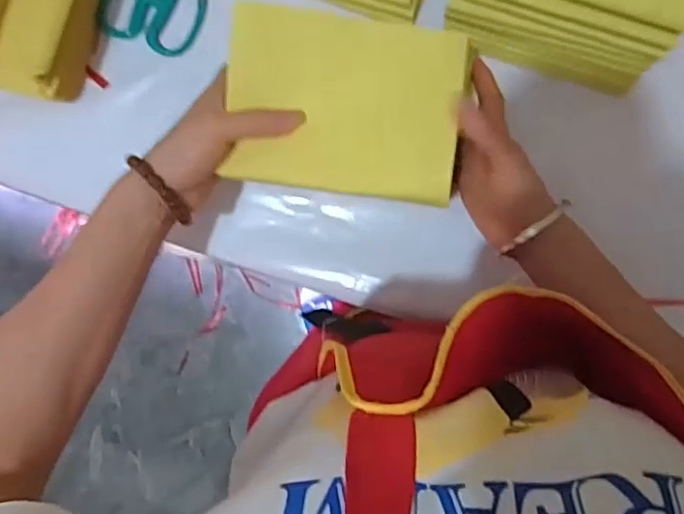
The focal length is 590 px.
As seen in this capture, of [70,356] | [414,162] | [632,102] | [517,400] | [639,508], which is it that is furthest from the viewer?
[632,102]

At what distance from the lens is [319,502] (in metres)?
0.213

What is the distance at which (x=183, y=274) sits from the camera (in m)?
1.401

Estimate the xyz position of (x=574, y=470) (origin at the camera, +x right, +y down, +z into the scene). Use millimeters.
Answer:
(82, 74, 212)

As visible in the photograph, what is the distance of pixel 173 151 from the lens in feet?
1.296

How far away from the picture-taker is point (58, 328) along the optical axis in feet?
1.153

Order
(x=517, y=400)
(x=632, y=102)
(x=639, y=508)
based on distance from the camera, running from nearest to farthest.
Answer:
(x=639, y=508)
(x=517, y=400)
(x=632, y=102)

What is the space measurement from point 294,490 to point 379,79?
281 mm

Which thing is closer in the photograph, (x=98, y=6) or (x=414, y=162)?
(x=414, y=162)

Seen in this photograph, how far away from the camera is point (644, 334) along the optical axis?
0.365 meters

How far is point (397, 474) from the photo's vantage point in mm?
215

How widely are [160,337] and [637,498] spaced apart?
1.326 m

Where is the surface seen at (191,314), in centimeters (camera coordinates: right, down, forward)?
(-33.6, 12.2, 141.1)

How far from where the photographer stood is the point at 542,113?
0.550 metres

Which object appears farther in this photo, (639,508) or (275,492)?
(275,492)

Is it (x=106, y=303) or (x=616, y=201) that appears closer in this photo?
(x=106, y=303)

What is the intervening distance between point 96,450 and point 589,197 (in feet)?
4.148

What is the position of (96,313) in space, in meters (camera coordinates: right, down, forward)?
(-0.142, 0.030, 0.366)

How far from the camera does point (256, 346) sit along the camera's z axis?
1406mm

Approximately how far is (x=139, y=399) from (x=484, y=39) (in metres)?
1.231

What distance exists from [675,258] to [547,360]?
7.78 inches

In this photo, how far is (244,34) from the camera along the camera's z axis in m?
0.387

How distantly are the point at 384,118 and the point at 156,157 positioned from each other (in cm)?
15.5
